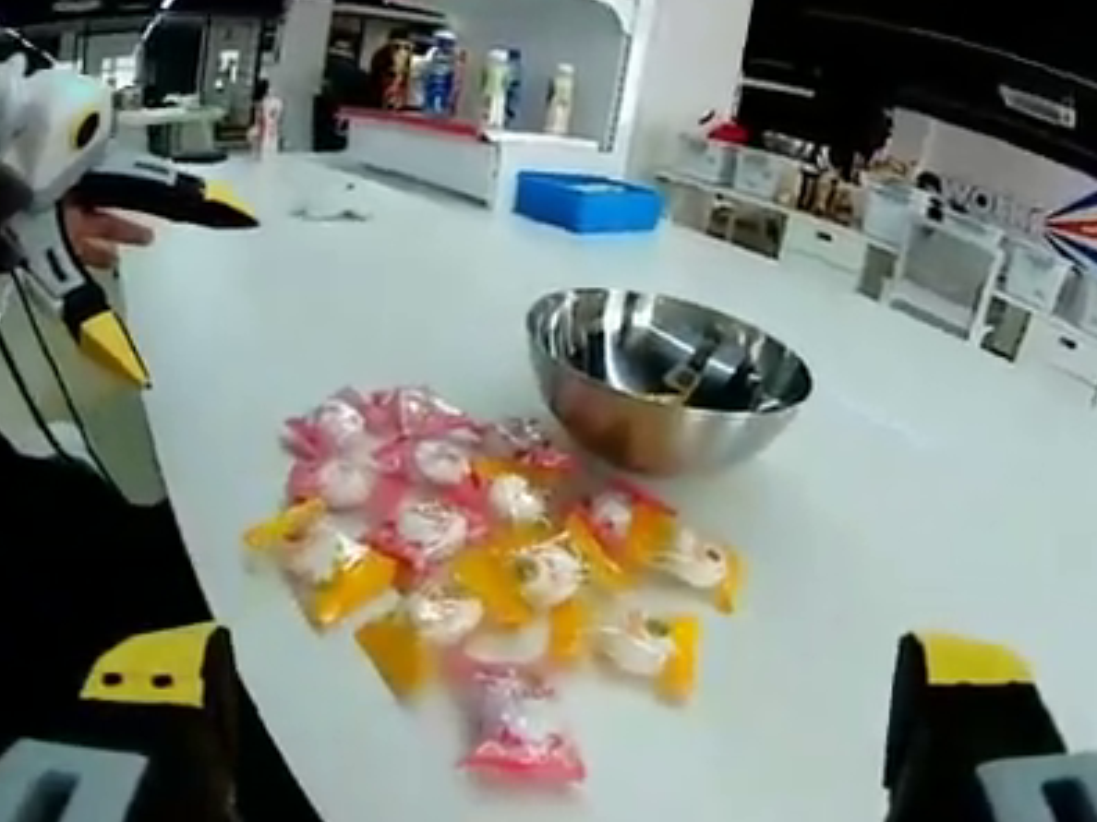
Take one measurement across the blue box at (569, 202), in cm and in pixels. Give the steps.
Real span ≈ 31.4 cm
Edge pixels: (513, 199), (660, 208)
Span in pixels = √((660 − 513)² + (208 − 199)²) = 147 px
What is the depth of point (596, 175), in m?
1.326
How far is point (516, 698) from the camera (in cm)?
20.2
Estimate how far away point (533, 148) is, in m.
1.174
